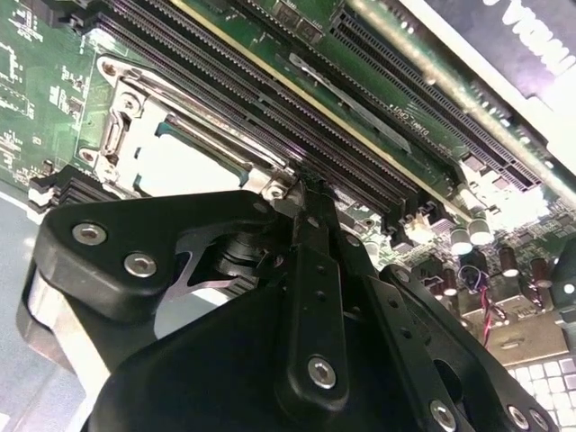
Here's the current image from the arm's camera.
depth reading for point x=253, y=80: 12.6 centimetres
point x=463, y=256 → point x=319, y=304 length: 11.7 centimetres
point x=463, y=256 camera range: 16.7 centimetres
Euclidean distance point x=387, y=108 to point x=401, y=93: 0.7 centimetres
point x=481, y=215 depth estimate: 14.9 centimetres
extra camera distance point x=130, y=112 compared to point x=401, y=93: 2.1 centimetres
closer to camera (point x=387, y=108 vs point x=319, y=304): point x=319, y=304
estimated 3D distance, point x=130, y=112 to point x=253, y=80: 5.3 centimetres
